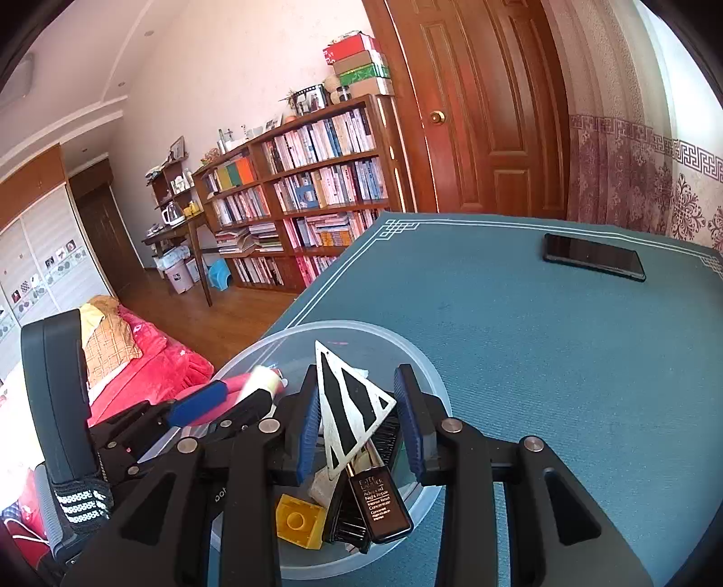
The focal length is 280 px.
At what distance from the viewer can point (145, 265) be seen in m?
3.99

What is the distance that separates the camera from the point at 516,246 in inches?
13.89

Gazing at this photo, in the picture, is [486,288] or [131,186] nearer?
[486,288]

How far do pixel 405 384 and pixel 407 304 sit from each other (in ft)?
0.73

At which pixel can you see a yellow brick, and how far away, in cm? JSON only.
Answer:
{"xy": [298, 519], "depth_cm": 13.4}

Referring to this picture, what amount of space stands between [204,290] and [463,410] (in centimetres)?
232.9

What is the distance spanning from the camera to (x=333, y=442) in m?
0.09

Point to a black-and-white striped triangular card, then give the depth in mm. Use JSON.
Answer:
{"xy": [347, 406], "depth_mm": 96}

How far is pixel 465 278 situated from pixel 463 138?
3.429 feet

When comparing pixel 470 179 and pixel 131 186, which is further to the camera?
pixel 131 186

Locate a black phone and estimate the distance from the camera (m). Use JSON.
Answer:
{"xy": [592, 258], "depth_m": 0.268}

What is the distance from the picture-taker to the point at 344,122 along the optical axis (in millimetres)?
1119

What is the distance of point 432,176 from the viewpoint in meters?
1.22

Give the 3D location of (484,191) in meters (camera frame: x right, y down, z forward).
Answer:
(0.593, -0.512, 1.126)

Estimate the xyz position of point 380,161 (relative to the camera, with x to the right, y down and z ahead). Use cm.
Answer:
(10.3, -60.8, 109.4)

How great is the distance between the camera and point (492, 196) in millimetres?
1113

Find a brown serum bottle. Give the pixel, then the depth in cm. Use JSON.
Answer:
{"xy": [383, 506], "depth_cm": 9.6}

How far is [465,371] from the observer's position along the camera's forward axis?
0.728 feet

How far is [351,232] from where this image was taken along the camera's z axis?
58.38 inches

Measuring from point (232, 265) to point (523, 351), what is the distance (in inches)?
91.50

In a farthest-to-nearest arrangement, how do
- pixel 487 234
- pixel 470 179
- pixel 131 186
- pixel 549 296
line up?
pixel 131 186, pixel 470 179, pixel 487 234, pixel 549 296
